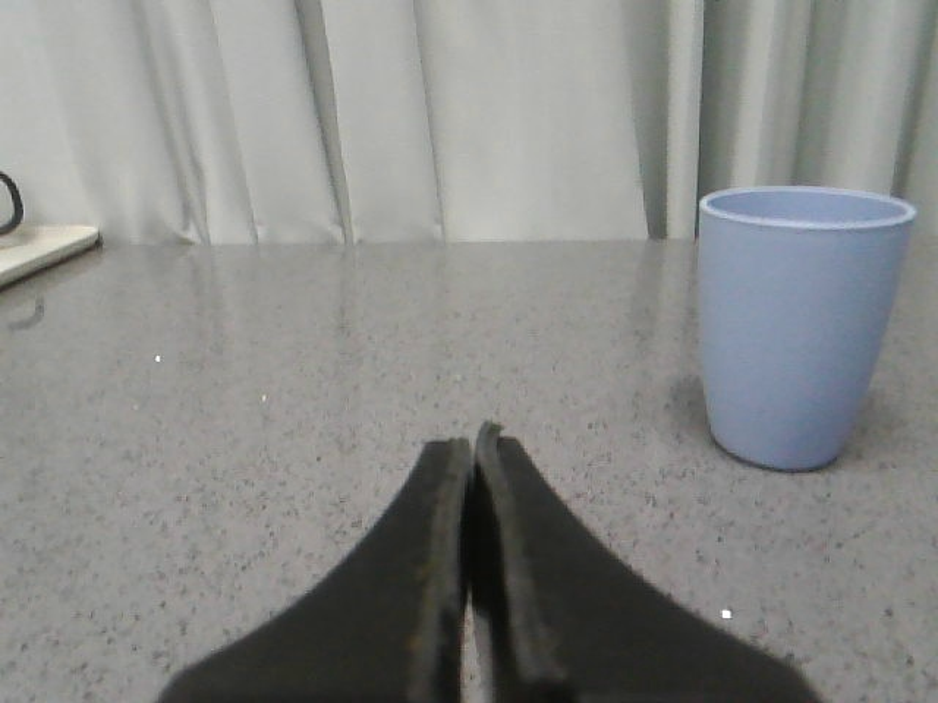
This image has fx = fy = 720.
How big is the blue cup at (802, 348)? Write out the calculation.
Actual span ≈ 12.3 cm
Edge pixels: (798, 470), (808, 186)
Span in the image = √((808 − 798)² + (470 − 186)²) = 284 px
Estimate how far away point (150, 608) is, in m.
0.236
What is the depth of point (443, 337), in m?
0.456
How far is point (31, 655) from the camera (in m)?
0.218
